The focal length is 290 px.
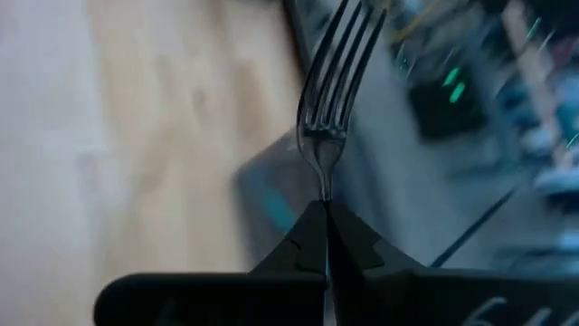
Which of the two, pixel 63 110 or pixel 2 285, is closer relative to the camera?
pixel 2 285

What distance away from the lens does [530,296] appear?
34 mm

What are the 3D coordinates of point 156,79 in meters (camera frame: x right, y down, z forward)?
(-0.124, -0.076, 0.265)

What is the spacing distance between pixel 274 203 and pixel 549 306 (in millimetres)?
287

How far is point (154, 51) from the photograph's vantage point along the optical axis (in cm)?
27.0

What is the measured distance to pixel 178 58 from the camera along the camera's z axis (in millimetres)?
286

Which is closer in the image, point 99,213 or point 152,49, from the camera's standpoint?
point 99,213

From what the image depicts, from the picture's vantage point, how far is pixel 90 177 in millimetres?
212

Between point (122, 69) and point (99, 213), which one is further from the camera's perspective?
point (122, 69)

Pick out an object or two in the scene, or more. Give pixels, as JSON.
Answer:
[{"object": "silver fork", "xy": [330, 82]}]

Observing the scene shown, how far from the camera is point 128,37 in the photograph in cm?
25.7

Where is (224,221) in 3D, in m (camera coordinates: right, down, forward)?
(-0.064, 0.054, 0.274)

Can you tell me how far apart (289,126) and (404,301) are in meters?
0.331

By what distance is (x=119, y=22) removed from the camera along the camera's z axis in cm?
25.6

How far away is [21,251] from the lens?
0.178 metres

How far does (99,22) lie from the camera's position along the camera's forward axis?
24.4 cm

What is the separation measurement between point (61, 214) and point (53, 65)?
10.9 cm

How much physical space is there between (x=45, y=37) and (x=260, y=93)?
0.639 ft
